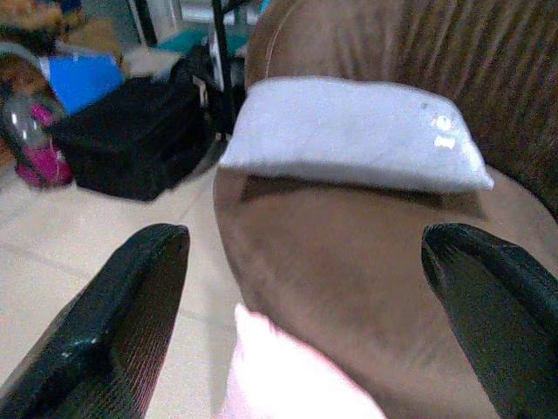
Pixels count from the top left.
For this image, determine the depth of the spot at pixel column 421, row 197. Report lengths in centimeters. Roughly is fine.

61

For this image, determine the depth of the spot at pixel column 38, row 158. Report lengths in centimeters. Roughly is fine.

119

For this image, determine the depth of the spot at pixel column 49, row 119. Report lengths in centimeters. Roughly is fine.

118

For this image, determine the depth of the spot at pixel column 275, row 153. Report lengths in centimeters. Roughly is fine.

56

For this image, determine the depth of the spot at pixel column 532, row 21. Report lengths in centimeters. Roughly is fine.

62

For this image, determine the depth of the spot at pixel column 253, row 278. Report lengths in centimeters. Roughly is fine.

57

